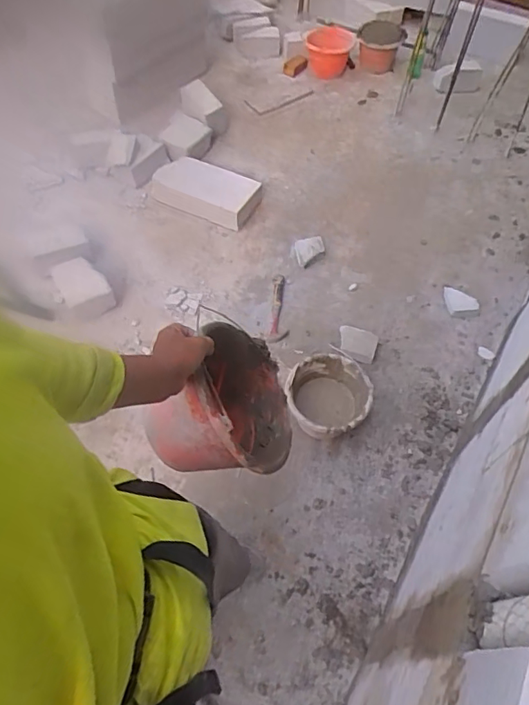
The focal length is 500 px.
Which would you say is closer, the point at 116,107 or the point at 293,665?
the point at 293,665

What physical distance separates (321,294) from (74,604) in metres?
1.695

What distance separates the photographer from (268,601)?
127.9 cm

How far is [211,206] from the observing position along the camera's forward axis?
2034 mm

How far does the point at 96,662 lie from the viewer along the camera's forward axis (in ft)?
0.983

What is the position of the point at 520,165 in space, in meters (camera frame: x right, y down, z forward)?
(1.234, -0.902, 2.411)

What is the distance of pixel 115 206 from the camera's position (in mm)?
2214

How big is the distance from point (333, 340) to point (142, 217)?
3.376 feet

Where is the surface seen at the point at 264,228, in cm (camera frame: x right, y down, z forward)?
(-0.1, -52.9, 212.2)

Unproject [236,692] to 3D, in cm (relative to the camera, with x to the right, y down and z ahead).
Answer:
(-6.6, 80.0, 117.5)

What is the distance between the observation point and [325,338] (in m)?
1.742

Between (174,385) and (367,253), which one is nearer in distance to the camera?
(174,385)

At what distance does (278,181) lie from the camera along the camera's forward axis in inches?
87.86

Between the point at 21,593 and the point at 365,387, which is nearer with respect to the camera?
the point at 21,593

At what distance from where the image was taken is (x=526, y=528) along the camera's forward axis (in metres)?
0.621

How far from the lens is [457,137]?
2.499 m

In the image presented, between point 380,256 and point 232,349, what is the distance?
4.274 feet

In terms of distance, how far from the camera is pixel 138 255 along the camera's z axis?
2.154 m

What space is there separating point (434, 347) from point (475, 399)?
0.762 feet

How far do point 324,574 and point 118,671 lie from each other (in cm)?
108.9

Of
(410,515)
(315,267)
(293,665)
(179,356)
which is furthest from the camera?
(315,267)

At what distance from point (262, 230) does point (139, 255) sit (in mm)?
537

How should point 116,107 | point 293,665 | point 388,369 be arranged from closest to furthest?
point 293,665, point 388,369, point 116,107
